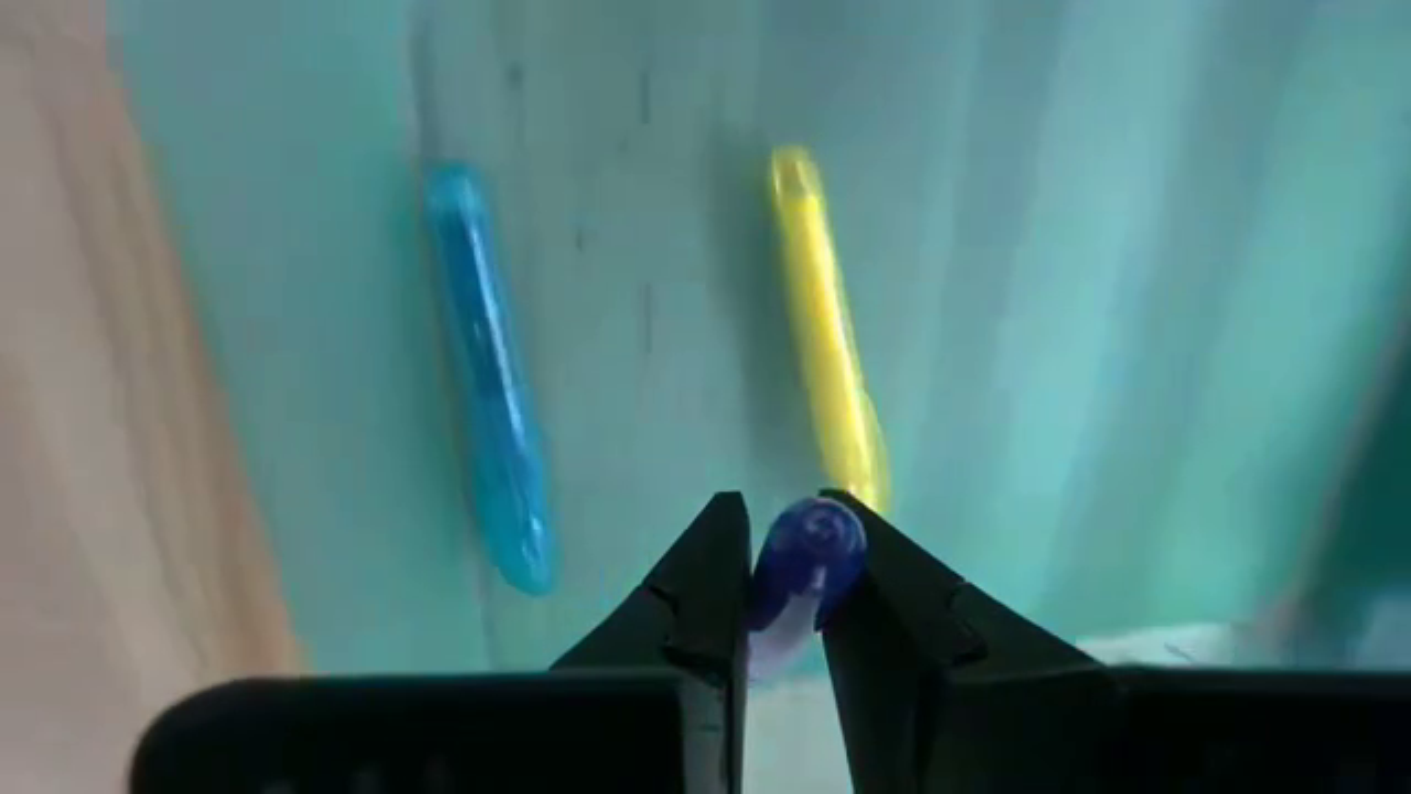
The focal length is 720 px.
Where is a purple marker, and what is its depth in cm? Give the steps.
Location: (799, 550)
Opposite edges: (759, 562), (828, 616)
Size in pixels = √((828 − 759)² + (616 − 562)²) = 88 px
Real size ≈ 1.0 cm
Distance = focal length × real size / size in pixels = 720 × 1.0 / 88 = 8.2 cm
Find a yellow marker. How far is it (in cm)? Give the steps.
Location: (823, 327)
Opposite edges: (793, 340), (851, 326)
Size in pixels = √((851 − 793)² + (340 − 326)²) = 60 px
Real size ≈ 1.3 cm
Distance = focal length × real size / size in pixels = 720 × 1.3 / 60 = 15.6 cm
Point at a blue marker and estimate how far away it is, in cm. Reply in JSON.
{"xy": [490, 378], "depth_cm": 14.2}
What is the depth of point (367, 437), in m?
0.15
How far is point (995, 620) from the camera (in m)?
0.07
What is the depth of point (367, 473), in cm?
14.9
